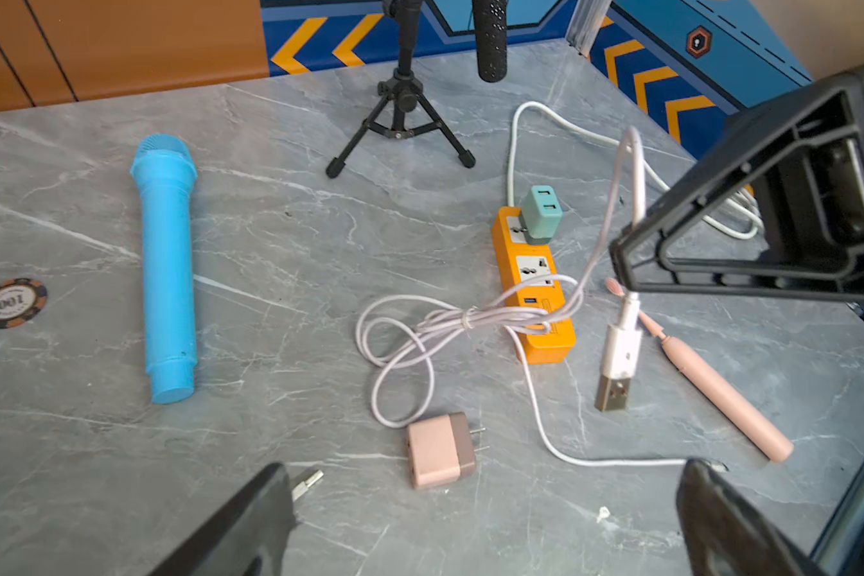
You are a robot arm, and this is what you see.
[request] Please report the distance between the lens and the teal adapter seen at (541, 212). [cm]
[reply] 42.3 cm.
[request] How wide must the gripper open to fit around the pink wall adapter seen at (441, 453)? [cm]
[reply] 4.7 cm.
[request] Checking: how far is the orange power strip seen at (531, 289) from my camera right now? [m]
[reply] 0.421 m.
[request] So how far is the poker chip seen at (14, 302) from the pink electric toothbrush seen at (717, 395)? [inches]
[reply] 23.4 in.
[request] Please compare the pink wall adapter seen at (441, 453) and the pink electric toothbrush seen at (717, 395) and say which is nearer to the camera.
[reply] The pink wall adapter.
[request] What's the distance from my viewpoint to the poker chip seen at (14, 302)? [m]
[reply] 0.324 m.
